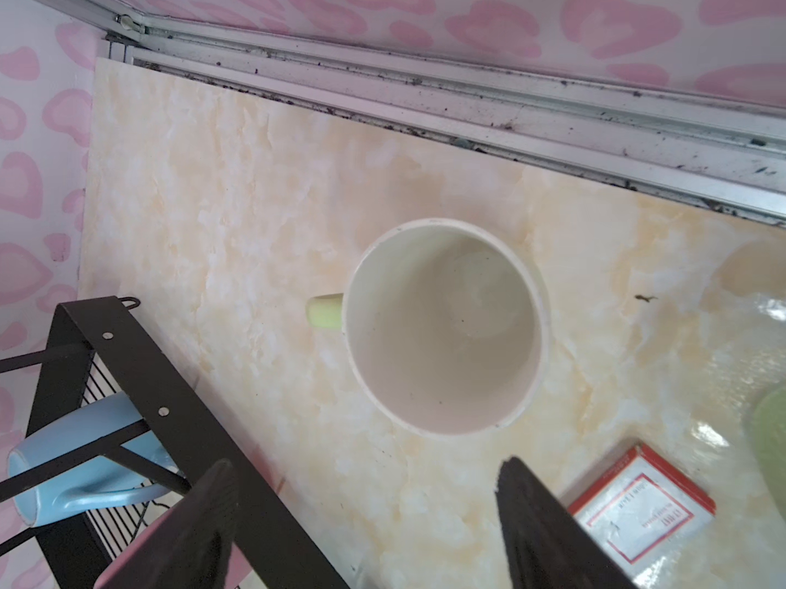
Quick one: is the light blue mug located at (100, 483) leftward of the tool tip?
yes

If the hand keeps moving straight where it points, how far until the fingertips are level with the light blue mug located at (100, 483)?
about 126 mm

